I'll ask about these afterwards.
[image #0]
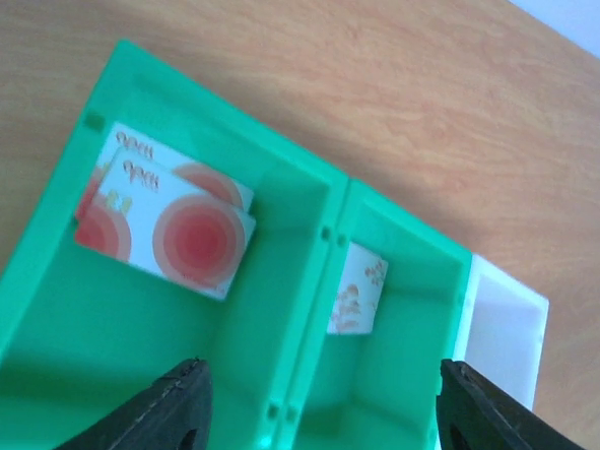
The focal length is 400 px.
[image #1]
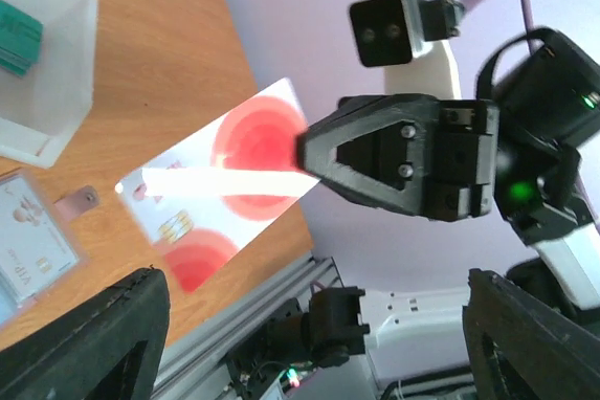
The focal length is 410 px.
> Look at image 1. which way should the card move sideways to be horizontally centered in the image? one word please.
right
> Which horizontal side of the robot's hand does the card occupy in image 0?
left
